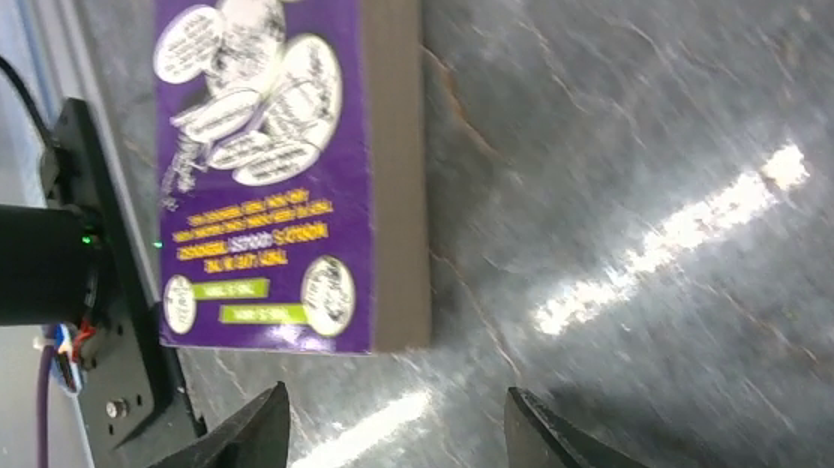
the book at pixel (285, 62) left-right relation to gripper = left
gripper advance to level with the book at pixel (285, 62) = 10 cm
